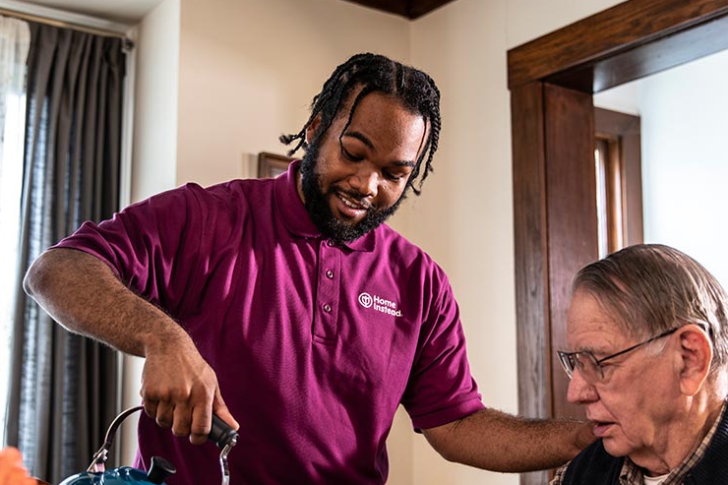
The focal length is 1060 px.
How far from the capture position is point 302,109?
135 inches

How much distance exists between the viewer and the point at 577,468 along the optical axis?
1.61 meters

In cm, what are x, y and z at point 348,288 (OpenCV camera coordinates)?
(-3, 9, 196)

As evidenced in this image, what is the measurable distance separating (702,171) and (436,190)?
139 centimetres

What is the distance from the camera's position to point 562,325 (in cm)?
309

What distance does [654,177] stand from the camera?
4.54 metres

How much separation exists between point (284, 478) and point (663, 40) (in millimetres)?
1692

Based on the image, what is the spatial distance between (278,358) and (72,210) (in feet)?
5.74

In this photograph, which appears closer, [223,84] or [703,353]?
[703,353]

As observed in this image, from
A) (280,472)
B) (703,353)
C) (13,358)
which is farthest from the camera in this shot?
(13,358)

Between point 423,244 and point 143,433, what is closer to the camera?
point 143,433

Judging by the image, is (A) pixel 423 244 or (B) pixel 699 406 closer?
(B) pixel 699 406

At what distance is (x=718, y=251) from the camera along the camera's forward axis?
4.27 metres

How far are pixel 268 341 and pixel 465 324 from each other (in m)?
1.63

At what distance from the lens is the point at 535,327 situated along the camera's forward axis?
10.2ft

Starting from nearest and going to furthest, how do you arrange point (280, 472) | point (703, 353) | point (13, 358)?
point (703, 353)
point (280, 472)
point (13, 358)

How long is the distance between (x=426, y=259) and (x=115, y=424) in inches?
36.5

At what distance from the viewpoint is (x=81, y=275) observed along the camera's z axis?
156cm

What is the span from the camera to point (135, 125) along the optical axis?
349 cm

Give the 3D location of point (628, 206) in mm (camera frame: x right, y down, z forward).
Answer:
(1092, -149, 4435)

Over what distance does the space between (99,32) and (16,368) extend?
113 cm

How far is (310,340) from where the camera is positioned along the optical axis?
1886 mm

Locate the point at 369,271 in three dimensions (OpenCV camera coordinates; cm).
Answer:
(1, 5, 201)
